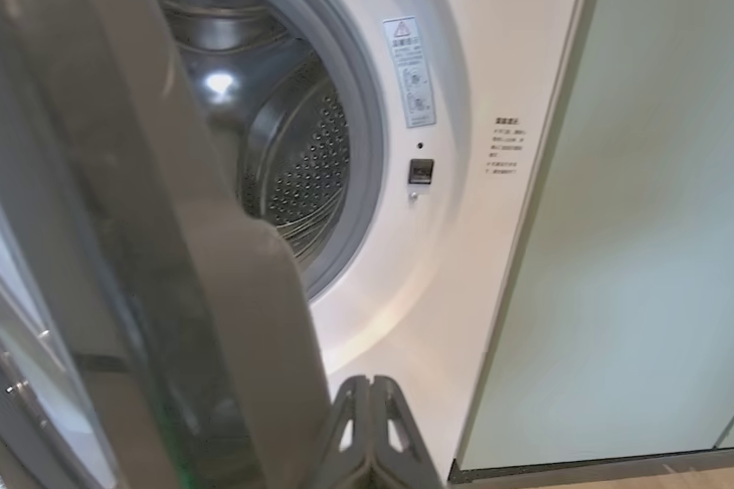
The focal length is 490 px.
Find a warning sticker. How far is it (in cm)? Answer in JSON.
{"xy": [401, 32], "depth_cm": 35.9}
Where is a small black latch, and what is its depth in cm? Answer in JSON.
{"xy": [419, 165], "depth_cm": 42.4}
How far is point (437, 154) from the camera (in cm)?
42.0
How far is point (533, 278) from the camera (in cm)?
49.4
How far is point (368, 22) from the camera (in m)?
0.352
